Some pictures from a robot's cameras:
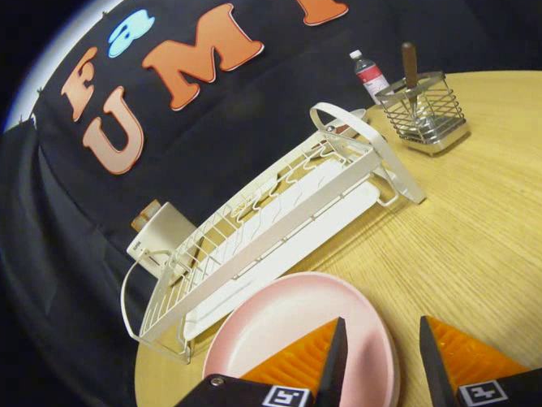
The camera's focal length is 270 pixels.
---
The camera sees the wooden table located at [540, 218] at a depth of 0.11m.
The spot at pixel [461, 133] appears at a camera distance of 0.26m.
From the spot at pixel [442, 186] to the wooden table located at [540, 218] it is 0.12m.
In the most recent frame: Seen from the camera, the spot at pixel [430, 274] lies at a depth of 0.16m.
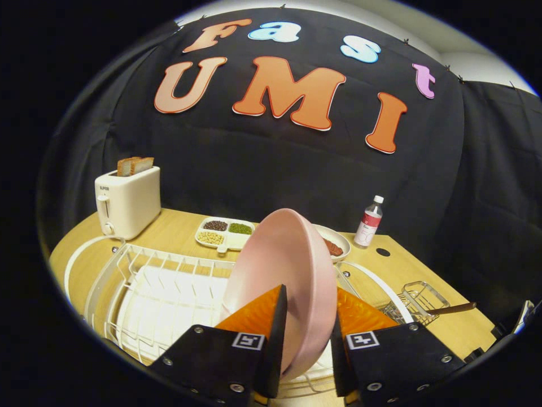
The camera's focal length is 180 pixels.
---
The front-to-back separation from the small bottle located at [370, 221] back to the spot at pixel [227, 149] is 0.11m.
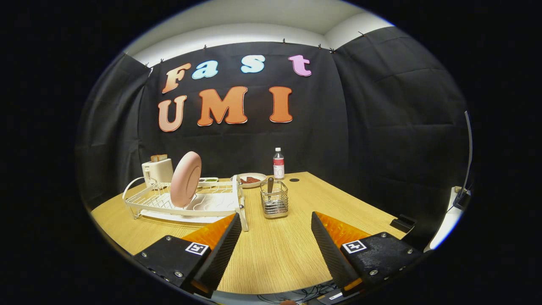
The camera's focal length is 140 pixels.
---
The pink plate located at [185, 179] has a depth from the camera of 0.30m.
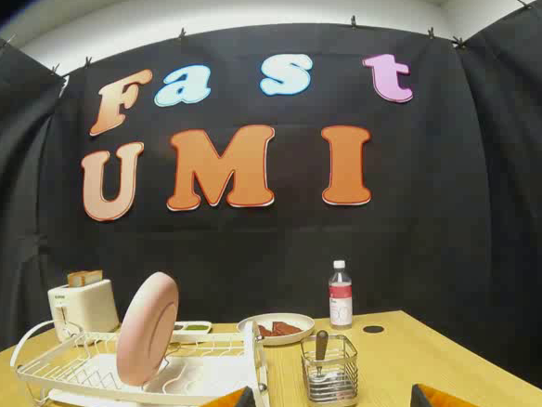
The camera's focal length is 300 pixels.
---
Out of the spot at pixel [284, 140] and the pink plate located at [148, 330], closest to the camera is the pink plate located at [148, 330].
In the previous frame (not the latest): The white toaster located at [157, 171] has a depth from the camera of 0.53m.
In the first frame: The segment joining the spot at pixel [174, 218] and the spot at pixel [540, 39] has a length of 1.27m.
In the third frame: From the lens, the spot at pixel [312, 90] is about 0.89m away.
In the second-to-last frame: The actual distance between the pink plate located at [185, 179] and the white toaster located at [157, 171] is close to 0.44m.
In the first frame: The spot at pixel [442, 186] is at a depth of 0.23m.
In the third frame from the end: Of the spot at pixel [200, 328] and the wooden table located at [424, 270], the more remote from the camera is the wooden table located at [424, 270].
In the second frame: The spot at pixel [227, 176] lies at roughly 0.62m from the camera.
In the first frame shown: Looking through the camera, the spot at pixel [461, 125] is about 0.25m away.
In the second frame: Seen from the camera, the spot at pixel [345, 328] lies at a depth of 0.07m.
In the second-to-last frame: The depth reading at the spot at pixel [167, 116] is 0.76m.
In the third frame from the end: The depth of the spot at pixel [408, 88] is 0.48m.
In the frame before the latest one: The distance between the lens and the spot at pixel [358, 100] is 0.77m.
